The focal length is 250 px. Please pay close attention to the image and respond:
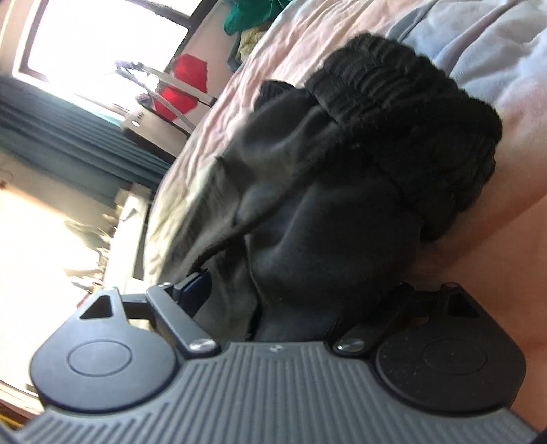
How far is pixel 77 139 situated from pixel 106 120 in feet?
1.176

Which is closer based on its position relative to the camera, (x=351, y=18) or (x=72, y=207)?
(x=351, y=18)

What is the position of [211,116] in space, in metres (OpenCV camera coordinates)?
(-0.168, -0.247, 0.595)

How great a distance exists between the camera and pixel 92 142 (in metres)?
1.603

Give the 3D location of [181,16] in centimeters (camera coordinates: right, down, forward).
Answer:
(-70.7, -144.2, 133.8)

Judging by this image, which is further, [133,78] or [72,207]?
[72,207]

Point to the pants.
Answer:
[325, 222]

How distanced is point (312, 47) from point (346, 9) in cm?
10.0

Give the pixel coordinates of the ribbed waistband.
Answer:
[393, 113]

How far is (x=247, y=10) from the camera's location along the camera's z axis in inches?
45.29

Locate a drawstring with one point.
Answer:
(239,232)

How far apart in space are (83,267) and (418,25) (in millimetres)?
2082

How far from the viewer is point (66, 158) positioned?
63.36 inches

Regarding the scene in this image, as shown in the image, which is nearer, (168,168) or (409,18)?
(409,18)

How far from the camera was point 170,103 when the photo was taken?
4.110 feet

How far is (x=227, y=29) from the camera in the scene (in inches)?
49.05

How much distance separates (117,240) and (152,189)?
69.9 cm

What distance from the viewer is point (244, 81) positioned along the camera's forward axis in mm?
528

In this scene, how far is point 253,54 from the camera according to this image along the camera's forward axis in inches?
21.18

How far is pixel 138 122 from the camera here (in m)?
1.051
